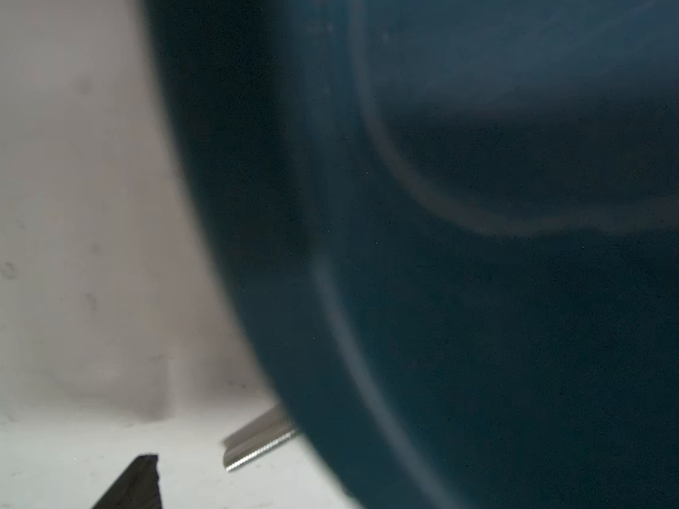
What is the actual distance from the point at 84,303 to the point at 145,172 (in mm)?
35

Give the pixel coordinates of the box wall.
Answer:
(340,202)

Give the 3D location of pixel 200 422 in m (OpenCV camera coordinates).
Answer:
(-0.038, 0.042, 0.105)

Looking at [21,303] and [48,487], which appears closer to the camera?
[21,303]

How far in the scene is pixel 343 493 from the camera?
116 millimetres

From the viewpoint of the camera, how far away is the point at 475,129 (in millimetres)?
81

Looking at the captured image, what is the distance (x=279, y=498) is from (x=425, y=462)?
1.87 inches

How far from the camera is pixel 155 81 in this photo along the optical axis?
0.240 feet

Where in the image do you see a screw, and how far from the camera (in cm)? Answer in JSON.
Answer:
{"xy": [256, 447], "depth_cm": 11.0}

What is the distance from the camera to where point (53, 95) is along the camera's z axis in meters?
0.072

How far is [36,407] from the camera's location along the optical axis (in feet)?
0.326

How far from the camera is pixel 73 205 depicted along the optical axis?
8.0 centimetres

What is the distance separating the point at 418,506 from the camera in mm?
91

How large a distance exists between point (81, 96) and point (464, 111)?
7.4cm

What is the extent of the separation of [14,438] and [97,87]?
95 mm

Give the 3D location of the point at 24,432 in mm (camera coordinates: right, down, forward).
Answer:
(-88, 46, 102)

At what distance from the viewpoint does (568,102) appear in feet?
0.265
